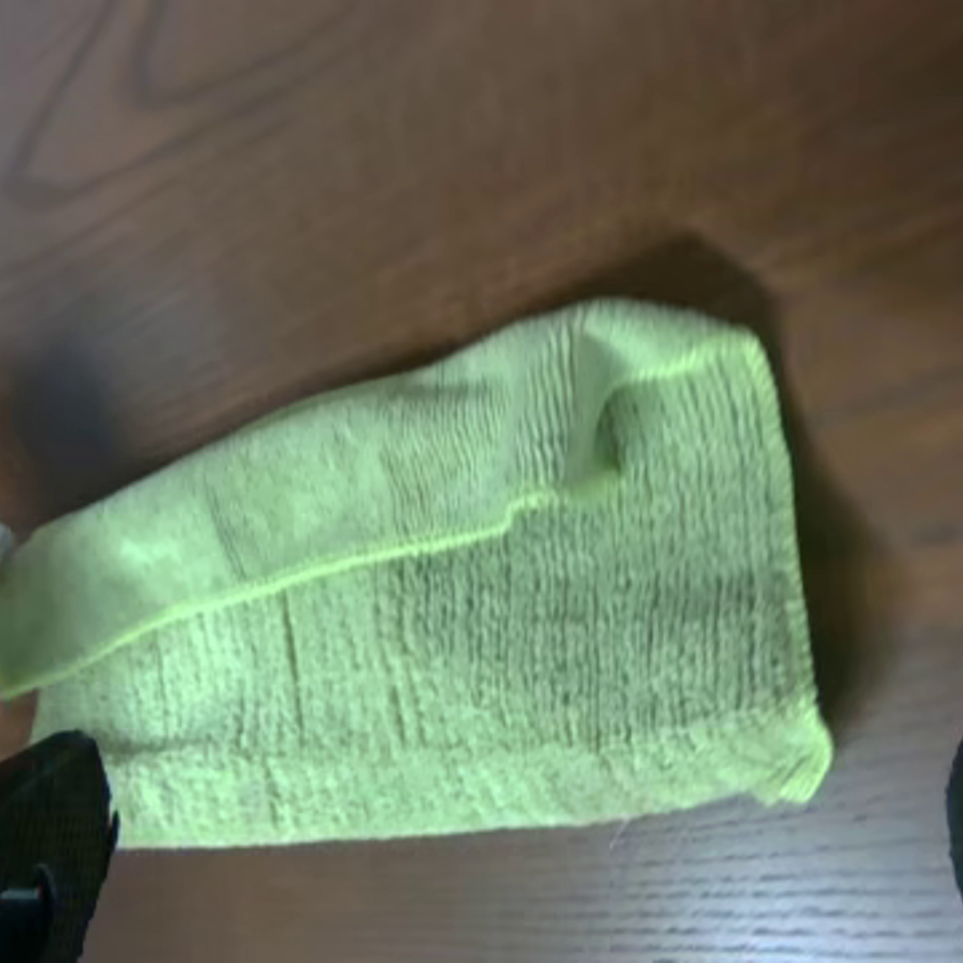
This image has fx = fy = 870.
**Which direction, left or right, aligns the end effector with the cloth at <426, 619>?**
Left

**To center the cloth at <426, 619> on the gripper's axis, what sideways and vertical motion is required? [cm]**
2.2 cm left / 4.8 cm down

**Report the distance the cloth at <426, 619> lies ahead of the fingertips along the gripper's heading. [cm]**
10.6 cm

